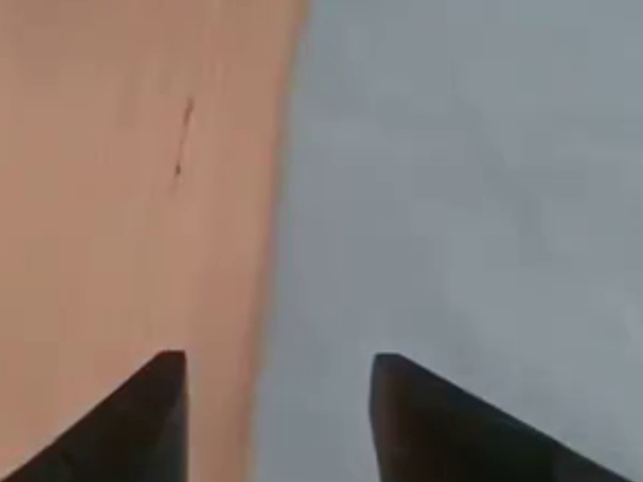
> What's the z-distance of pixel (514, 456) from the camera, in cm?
7.5 centimeters.
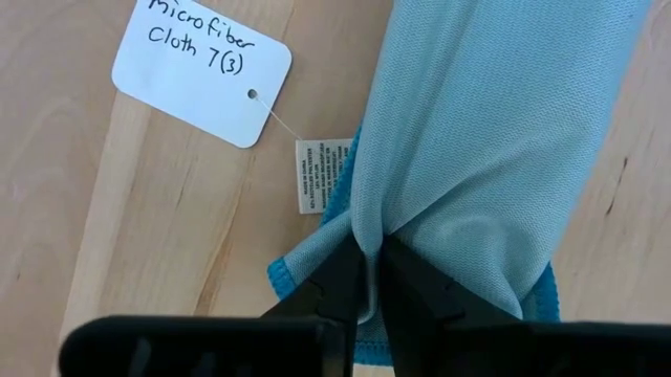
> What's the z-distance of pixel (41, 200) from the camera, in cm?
9.7 centimeters.
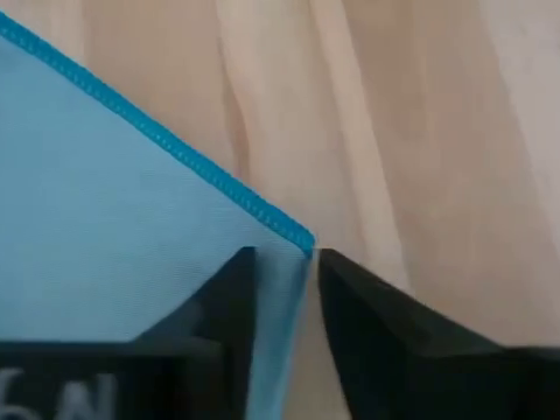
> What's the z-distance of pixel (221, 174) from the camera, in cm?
11.7 centimeters.
